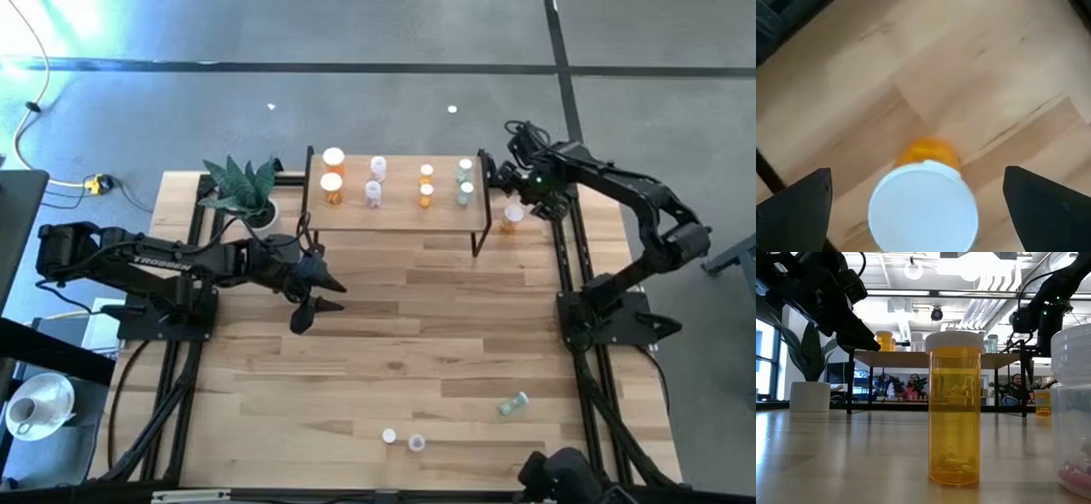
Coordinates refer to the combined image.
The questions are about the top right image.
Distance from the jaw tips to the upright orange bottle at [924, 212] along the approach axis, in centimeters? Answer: It's 1.0 centimeters.
